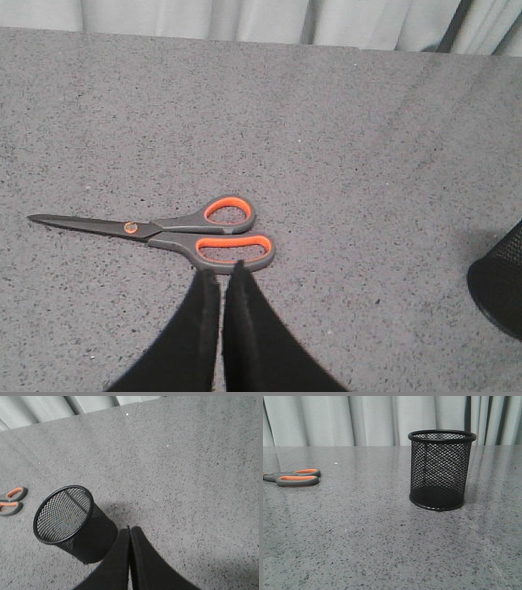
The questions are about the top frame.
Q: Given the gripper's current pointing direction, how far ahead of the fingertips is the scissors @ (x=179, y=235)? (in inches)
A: 9.3 inches.
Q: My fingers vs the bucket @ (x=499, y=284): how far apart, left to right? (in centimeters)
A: 22.8 centimeters to the right.
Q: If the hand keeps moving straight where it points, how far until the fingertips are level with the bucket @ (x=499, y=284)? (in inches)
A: 8.8 inches.
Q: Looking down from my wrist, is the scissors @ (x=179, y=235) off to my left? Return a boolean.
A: True
